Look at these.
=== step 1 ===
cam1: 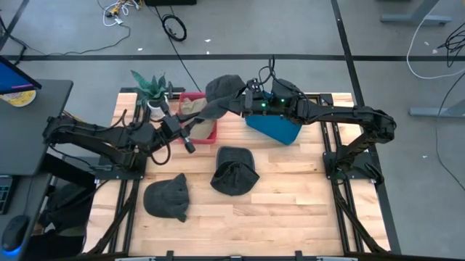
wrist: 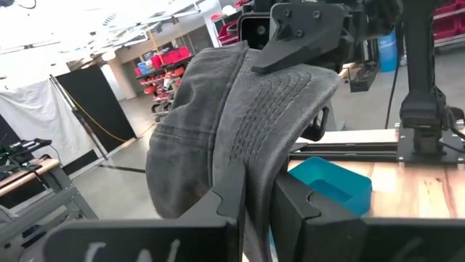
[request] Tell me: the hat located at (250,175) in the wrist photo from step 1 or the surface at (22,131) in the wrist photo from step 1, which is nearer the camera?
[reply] the hat located at (250,175) in the wrist photo from step 1
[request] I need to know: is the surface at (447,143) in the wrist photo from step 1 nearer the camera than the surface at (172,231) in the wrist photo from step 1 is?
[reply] no
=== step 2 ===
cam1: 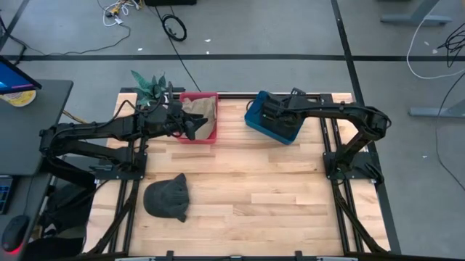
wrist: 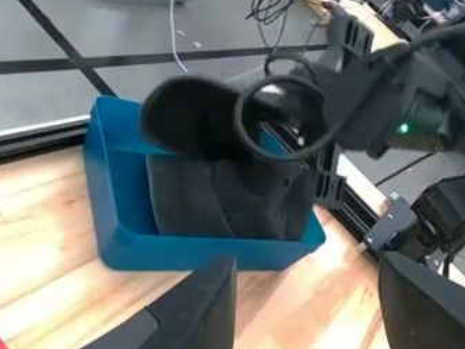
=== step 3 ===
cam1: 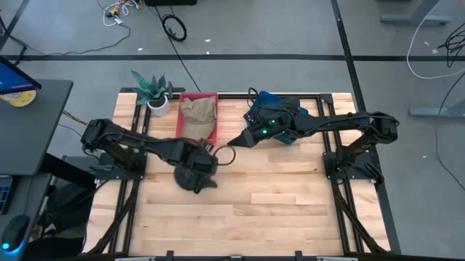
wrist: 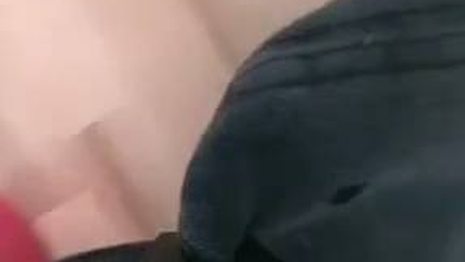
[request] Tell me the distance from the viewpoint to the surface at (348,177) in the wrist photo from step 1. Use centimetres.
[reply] ~53.5 centimeters
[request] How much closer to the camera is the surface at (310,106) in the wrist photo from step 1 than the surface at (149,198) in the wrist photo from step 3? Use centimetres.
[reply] 16.2 centimeters
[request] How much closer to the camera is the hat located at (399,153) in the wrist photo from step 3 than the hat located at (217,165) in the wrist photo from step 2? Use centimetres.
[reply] 36.0 centimeters
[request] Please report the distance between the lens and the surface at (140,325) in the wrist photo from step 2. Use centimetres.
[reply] ~6.9 centimeters
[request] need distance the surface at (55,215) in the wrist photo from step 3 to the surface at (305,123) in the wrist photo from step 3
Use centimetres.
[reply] ~20.0 centimeters
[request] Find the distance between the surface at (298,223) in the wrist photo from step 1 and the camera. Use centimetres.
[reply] ~6.3 centimeters
